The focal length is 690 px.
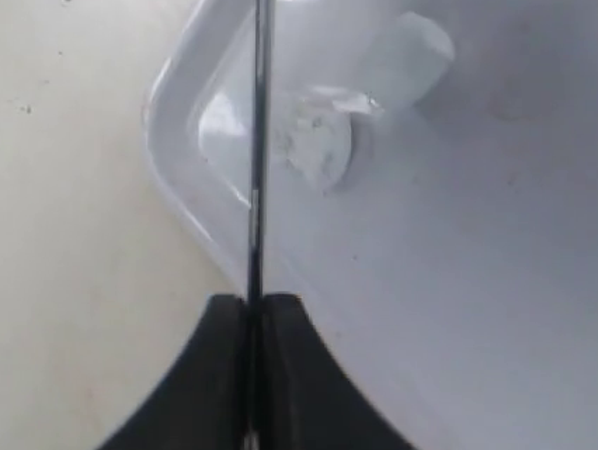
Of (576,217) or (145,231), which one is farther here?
(145,231)

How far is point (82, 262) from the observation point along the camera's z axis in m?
0.283

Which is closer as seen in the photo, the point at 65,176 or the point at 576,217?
the point at 576,217

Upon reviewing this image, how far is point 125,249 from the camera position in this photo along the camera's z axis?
0.886ft

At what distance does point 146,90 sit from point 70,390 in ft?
0.424

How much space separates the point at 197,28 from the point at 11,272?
150mm

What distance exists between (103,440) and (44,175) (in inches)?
4.40

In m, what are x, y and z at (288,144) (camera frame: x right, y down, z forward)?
(-0.003, -0.026, 0.225)

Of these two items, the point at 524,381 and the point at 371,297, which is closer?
the point at 524,381

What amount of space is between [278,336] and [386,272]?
0.115 metres

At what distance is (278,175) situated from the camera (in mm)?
228

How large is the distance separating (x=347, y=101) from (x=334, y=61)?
14 mm

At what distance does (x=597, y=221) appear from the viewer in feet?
0.591

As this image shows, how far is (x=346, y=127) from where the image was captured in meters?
0.214

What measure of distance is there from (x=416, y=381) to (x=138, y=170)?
0.128 m

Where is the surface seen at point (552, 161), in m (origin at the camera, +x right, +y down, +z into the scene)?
(0.066, -0.017, 0.184)

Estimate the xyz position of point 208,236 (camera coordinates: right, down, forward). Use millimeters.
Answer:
(-31, 4, 239)

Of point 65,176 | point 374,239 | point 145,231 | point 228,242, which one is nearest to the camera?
point 374,239

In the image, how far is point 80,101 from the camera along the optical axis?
0.912ft

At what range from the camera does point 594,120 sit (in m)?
0.178

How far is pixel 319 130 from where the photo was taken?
0.219 metres

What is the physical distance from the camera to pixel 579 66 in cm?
17.9

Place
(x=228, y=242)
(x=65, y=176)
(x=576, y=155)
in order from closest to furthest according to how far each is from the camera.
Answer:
(x=576, y=155)
(x=228, y=242)
(x=65, y=176)
